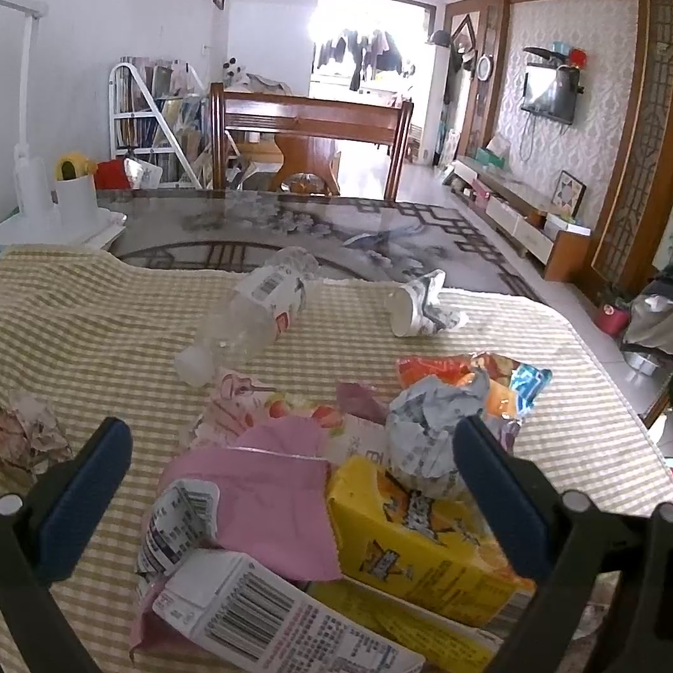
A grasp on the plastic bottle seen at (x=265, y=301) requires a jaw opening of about 57 millimeters.
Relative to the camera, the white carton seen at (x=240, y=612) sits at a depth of 111 millimeters.
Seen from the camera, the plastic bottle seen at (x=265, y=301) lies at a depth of 342 millimeters.
